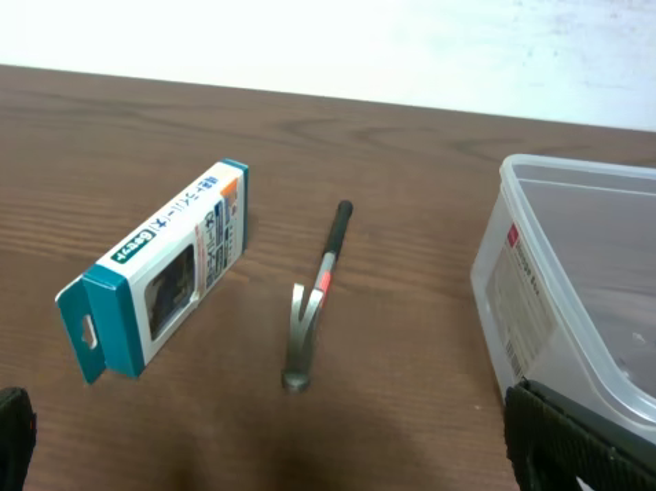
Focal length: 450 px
1. Is the fingertip distance to the container located at column 597, row 274 shorter than 25 cm? (Y/N)
N
2. Is the fingertip distance to the box located at column 125, row 304 shorter than 19 cm? (Y/N)
Y
